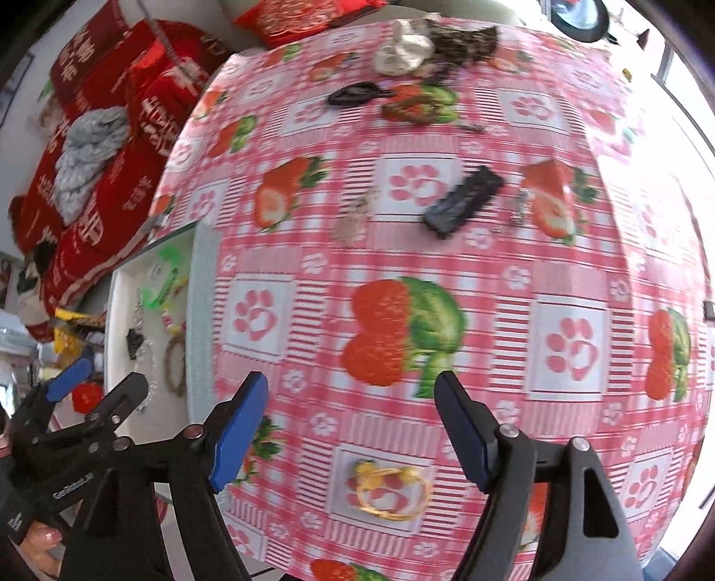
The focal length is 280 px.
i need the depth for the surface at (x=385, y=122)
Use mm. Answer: about 233 mm
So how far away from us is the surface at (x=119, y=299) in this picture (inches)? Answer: about 11.7 in
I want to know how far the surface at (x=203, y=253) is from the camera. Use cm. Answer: about 23.7 cm
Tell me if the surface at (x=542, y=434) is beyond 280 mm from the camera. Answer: nope
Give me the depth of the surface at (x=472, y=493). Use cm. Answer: about 14.7 cm
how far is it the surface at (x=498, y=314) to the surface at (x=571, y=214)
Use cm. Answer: about 11.2 cm
